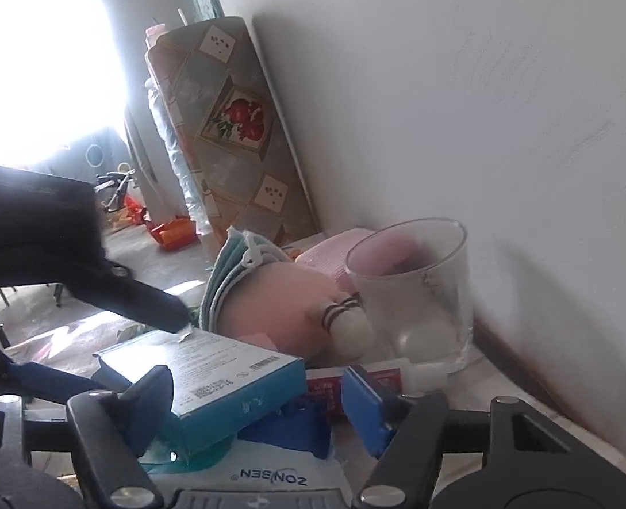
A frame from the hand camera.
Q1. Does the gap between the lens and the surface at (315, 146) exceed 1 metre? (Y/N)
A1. N

